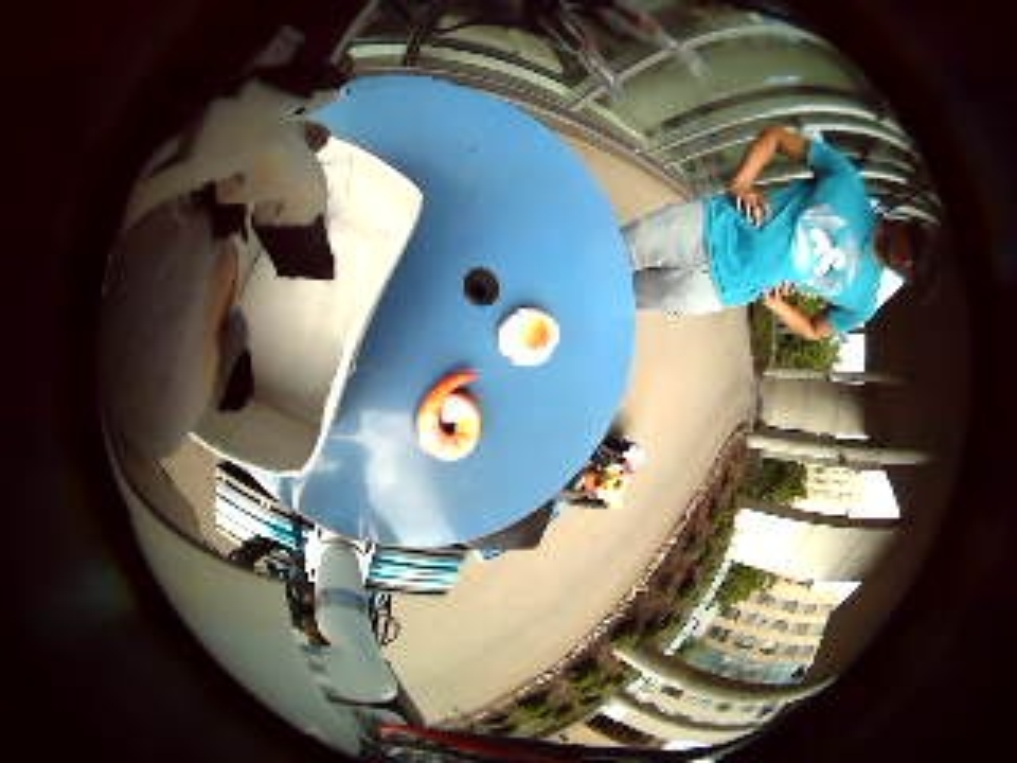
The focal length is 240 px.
Verify: width of the orange curled shrimp toy at (449, 411) > 20 centimeters? (yes/no)
Answer: no
What's the camera depth reading for the orange curled shrimp toy at (449, 411)?
Answer: about 37.0 centimeters
